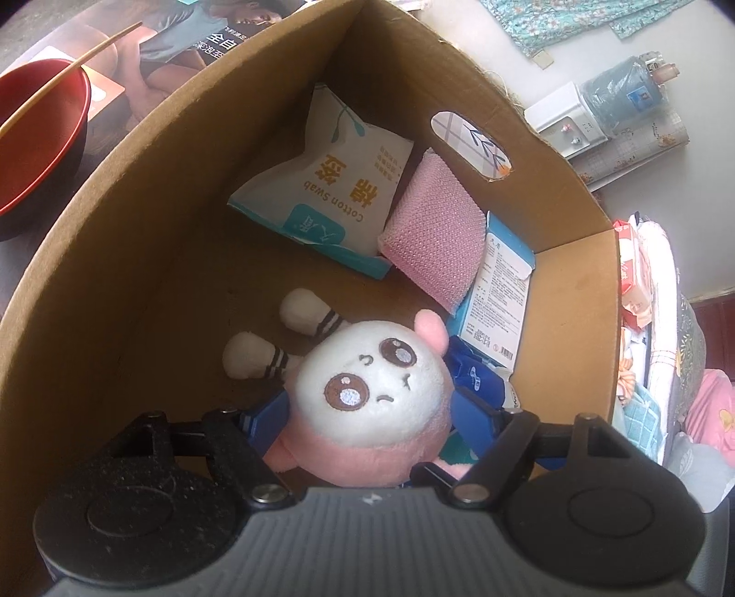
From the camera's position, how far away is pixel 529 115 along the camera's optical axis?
1.44m

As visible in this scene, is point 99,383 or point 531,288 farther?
point 531,288

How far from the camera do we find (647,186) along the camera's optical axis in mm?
1473

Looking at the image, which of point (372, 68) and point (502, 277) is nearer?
point (372, 68)

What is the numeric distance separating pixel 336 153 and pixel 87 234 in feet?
0.52

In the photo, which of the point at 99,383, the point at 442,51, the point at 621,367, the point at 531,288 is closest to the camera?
the point at 99,383

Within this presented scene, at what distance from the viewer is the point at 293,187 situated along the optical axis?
0.20 m

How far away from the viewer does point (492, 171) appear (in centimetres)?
35.8

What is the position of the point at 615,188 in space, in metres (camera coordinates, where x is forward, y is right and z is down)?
(1.617, 1.500, -0.769)

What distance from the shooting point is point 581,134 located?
1264mm

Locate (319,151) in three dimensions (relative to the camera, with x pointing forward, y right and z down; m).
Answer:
(0.196, -0.033, -0.101)

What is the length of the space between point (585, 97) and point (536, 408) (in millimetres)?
1644

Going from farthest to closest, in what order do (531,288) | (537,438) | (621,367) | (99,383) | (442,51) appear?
(621,367), (531,288), (442,51), (99,383), (537,438)

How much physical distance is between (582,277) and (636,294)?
32.0 centimetres

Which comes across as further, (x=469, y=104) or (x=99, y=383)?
(x=469, y=104)

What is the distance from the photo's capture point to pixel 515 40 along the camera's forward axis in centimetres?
114.0

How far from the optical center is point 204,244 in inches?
7.57

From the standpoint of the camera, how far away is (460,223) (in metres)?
0.25

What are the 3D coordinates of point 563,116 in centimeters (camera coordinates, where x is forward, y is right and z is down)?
(123.1, 90.2, -92.5)

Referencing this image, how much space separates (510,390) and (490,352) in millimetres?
36

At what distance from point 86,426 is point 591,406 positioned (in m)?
0.31

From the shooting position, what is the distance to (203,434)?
0.09 meters

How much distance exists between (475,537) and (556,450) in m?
0.05
